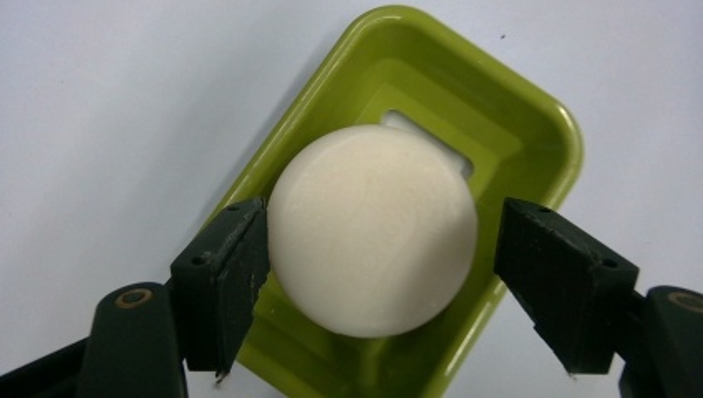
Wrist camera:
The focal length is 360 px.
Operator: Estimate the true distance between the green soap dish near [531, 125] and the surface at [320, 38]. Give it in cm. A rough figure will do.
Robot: 10 cm
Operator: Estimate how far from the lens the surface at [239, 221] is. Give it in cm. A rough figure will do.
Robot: 8 cm
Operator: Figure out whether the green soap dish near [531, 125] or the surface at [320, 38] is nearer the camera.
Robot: the green soap dish near [531, 125]
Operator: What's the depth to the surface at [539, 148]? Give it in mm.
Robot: 131 mm
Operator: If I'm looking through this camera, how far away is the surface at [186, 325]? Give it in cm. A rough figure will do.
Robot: 7 cm
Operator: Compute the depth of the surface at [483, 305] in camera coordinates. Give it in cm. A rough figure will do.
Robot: 11 cm
